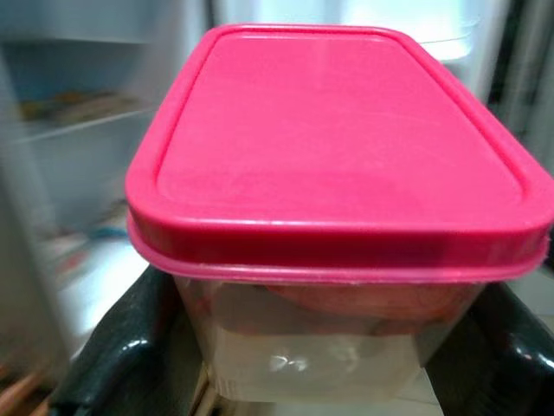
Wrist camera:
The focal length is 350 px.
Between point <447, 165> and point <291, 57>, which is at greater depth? Point <291, 57>
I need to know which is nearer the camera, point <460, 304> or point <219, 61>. Point <460, 304>
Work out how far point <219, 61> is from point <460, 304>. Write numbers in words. Three inches
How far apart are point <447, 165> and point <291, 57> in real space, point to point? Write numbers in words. Two inches
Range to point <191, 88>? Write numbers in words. Three inches
